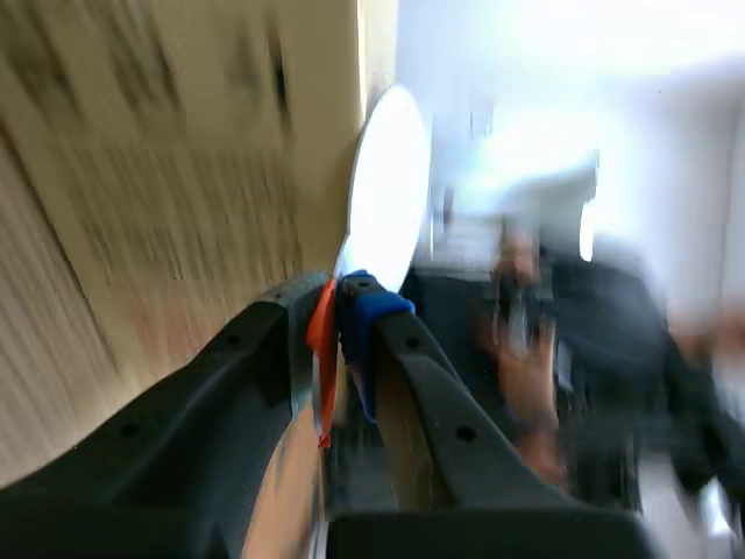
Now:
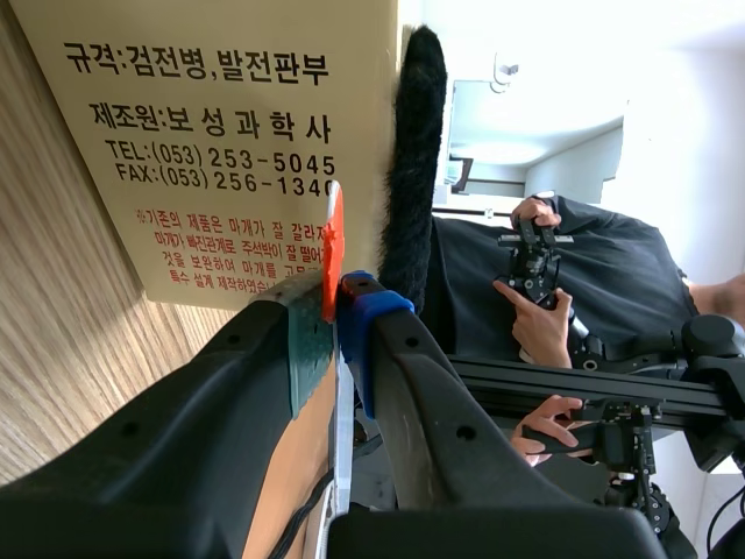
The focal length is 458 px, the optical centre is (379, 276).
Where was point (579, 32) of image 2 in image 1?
[551, 86]
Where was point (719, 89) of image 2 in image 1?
[685, 138]
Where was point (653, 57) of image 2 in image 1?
[622, 110]
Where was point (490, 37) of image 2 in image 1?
[468, 92]
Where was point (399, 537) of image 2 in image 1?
on the gripper
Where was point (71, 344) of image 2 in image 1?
[45, 424]
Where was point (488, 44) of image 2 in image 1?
[466, 98]
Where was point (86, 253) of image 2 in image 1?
[65, 333]
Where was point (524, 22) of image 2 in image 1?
[499, 78]
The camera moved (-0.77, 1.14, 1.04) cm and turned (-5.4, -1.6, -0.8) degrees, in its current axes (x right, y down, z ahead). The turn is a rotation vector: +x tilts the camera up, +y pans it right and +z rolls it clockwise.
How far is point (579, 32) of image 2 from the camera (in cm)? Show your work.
In image 1: (551, 86)
Lens distortion: small
With the camera's turn undone = (551, 86) rotated by (5.4, 1.6, 0.8) degrees = (577, 33)
Parallax in x = 577 - 579 = -2 px, too small to triangulate
Depth ≈ 218.0 cm
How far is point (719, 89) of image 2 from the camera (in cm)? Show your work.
In image 1: (685, 138)
Lens distortion: small
With the camera's turn undone = (685, 138) rotated by (5.4, 1.6, 0.8) degrees = (717, 91)
Parallax in x = 717 - 719 = -2 px, too small to triangulate
Depth ≈ 222.4 cm
